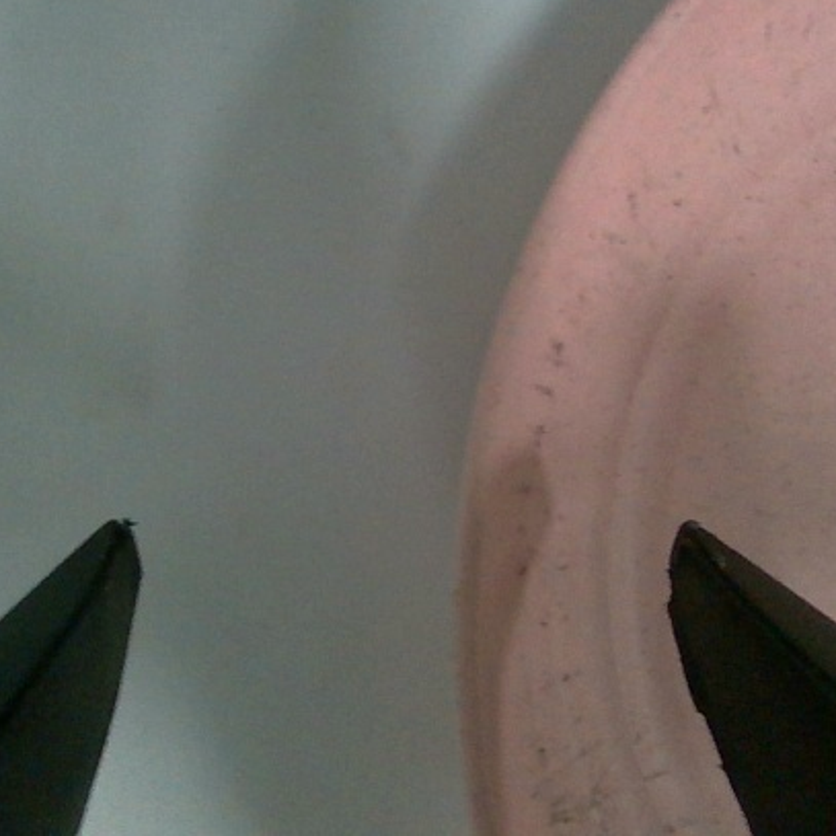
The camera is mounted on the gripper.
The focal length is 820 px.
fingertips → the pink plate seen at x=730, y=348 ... 5.8 cm.
